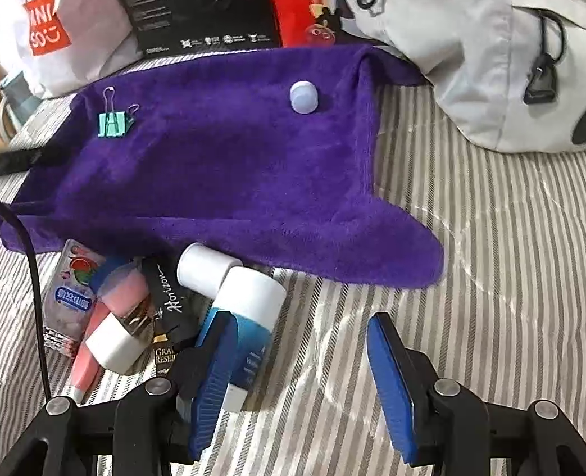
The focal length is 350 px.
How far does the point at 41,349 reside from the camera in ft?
0.684

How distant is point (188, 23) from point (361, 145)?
1.025 feet

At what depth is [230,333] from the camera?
110mm

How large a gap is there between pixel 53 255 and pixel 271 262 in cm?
21.3

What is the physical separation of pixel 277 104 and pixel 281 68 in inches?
1.65

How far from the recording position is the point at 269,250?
0.202m

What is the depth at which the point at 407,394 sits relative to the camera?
0.077 meters

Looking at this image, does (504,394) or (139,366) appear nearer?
(504,394)

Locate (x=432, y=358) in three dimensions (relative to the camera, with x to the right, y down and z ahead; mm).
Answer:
(78, 68, 174)

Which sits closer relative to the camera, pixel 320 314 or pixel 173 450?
pixel 173 450

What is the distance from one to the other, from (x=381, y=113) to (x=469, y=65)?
100 millimetres

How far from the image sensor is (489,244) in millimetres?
203

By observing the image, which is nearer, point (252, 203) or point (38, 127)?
point (252, 203)

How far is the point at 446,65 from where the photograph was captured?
0.737 ft

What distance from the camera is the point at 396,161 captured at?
25.3 cm

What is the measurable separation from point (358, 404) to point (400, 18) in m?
0.257

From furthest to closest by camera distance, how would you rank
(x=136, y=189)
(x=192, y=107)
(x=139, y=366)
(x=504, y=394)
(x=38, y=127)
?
(x=38, y=127)
(x=192, y=107)
(x=136, y=189)
(x=139, y=366)
(x=504, y=394)

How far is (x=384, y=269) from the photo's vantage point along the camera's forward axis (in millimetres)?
194

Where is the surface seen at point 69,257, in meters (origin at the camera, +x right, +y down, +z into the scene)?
(-0.161, 0.015, 0.212)

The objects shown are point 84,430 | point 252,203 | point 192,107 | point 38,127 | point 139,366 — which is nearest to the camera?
point 84,430

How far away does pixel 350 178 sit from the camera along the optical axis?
0.240m

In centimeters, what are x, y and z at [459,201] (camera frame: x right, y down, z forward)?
(11.8, -2.6, 22.5)

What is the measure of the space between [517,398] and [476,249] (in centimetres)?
10.0
